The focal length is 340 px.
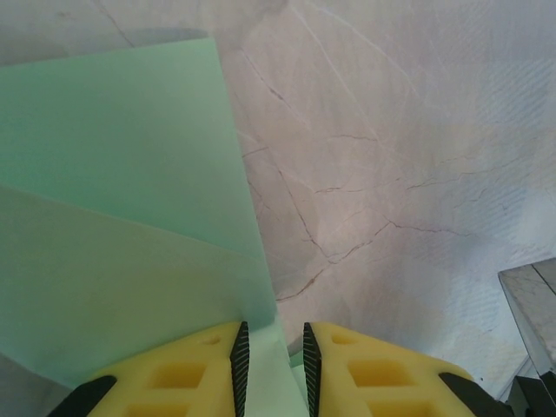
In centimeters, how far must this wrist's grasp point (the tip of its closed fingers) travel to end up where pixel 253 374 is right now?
2.2

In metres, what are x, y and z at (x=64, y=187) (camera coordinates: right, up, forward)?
(-0.038, 0.004, 0.062)

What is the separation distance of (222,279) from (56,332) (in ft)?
0.12

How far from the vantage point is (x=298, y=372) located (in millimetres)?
119

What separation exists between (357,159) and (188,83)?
6.4cm

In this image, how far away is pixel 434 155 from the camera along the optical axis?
0.15 m

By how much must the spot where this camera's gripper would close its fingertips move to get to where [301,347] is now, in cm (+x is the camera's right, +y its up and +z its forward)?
(0.9, -1.3, 2.7)

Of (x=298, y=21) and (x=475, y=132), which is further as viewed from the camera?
(x=475, y=132)

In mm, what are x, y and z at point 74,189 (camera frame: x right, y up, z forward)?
(-37, 4, 63)

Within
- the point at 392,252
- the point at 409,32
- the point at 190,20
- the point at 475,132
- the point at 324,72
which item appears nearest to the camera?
the point at 190,20

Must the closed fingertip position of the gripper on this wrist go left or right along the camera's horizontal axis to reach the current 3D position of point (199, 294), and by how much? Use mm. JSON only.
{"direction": "left", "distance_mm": 19}

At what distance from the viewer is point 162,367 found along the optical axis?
6.9 cm

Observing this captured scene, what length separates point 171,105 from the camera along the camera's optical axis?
7.0 centimetres

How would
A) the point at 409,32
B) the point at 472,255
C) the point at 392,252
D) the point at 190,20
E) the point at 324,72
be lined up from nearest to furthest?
the point at 190,20
the point at 324,72
the point at 409,32
the point at 392,252
the point at 472,255

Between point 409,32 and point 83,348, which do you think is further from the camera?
point 409,32

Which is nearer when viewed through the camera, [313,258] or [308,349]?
[308,349]

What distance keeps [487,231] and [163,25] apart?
22.5 cm

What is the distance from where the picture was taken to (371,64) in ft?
0.35

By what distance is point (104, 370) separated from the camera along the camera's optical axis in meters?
0.07

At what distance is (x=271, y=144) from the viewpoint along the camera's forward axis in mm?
91

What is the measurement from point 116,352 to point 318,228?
0.216 ft

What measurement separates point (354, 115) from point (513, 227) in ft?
0.70

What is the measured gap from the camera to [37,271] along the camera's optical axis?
0.06 m

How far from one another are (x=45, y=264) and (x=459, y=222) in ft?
0.61

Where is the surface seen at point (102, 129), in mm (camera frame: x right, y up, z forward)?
(-32, 15, 63)

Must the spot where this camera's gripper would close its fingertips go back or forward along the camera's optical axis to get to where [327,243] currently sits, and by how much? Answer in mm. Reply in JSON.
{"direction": "forward", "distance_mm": 22}

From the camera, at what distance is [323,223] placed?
0.366 ft
